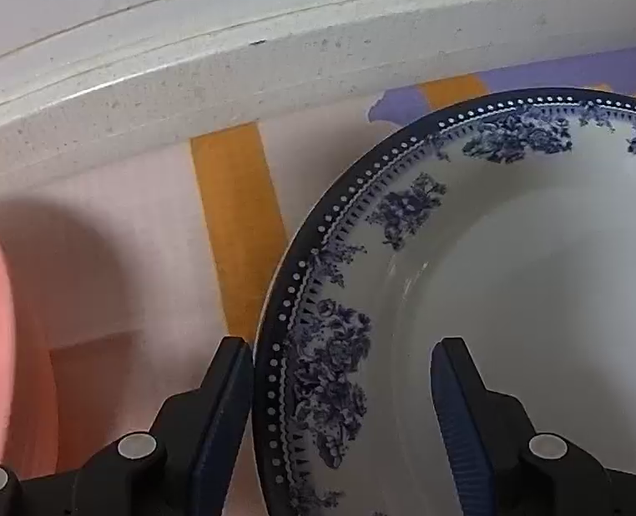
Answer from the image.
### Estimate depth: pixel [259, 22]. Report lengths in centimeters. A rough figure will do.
around 17 centimeters

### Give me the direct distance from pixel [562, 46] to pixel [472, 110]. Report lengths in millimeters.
around 67 millimeters

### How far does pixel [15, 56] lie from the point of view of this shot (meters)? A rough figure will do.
around 0.15 meters

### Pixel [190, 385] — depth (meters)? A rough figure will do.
around 0.14 meters

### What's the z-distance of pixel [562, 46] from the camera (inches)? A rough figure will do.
around 8 inches

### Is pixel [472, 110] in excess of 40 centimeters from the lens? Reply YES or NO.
NO

